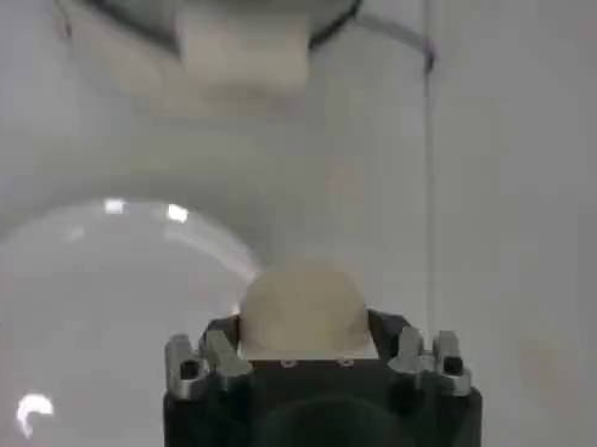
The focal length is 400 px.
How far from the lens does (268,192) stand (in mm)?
442

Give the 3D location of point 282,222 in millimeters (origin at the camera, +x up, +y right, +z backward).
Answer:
(0, -18, -444)

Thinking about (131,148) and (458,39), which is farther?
(458,39)

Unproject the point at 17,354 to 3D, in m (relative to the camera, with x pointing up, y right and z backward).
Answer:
(-0.113, -0.244, -0.332)

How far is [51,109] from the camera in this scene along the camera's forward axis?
36.9cm

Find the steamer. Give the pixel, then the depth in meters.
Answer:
(226, 38), 0.231 meters

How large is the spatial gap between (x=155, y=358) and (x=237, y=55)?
0.289 metres

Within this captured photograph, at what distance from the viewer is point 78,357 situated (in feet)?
1.153

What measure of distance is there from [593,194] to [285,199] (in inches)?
11.45

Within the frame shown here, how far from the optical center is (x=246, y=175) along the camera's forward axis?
435mm

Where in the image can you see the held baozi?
(300, 304)

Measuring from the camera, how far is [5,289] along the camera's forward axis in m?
0.328

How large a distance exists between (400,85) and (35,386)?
0.525 metres

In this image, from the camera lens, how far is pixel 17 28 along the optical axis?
14.40 inches

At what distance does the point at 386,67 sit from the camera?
52.3cm

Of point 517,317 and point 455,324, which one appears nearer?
point 517,317

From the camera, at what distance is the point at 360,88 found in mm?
504

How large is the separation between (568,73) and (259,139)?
12.20 inches

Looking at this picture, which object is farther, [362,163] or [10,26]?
[362,163]
